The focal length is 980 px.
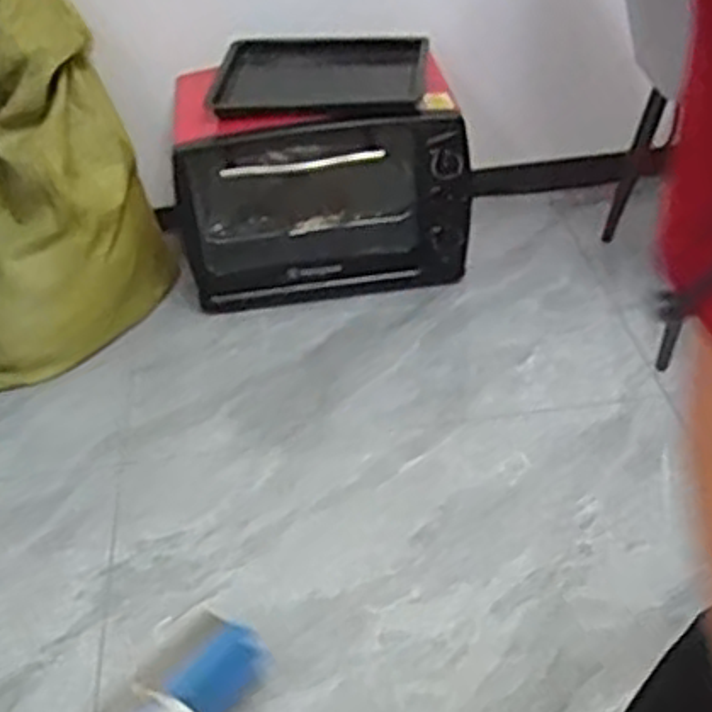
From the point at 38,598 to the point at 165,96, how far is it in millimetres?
860

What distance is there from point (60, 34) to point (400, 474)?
80.2cm

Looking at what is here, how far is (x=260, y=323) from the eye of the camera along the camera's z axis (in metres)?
1.576

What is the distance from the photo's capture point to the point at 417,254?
1588 mm

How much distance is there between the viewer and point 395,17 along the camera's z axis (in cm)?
162.6

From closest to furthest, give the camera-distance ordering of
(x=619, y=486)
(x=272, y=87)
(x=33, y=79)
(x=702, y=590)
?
(x=702, y=590) → (x=619, y=486) → (x=33, y=79) → (x=272, y=87)

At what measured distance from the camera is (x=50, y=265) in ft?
4.848

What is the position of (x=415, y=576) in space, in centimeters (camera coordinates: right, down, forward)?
(7.1, 26.4, 117.5)

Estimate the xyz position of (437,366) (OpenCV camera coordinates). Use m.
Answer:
(0.123, 0.015, 1.484)

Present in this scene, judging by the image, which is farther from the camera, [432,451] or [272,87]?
[272,87]

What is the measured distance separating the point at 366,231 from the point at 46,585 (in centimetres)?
73.3

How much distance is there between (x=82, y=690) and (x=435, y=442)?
553 millimetres

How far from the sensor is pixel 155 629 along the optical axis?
1144 mm

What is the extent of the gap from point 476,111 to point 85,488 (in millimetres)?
952

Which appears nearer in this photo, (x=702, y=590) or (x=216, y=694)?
(x=216, y=694)

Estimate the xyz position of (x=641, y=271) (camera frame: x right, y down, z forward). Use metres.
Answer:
(0.466, -0.139, 1.617)

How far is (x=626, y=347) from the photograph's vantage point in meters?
1.465

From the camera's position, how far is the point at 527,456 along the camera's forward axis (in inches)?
51.79

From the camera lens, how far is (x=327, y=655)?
110.2 cm

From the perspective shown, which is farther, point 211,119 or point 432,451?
point 211,119

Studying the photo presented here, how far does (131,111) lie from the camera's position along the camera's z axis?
1600 mm

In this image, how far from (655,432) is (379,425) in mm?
372

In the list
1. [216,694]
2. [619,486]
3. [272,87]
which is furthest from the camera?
[272,87]
